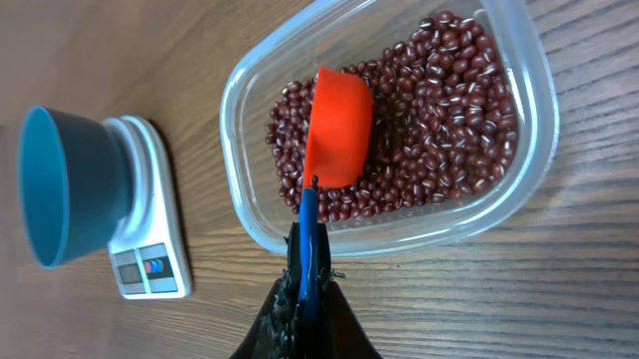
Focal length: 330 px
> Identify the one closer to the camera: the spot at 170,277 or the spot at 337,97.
the spot at 337,97
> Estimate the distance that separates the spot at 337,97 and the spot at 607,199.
0.133 m
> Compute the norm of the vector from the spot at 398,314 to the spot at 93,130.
0.329 m
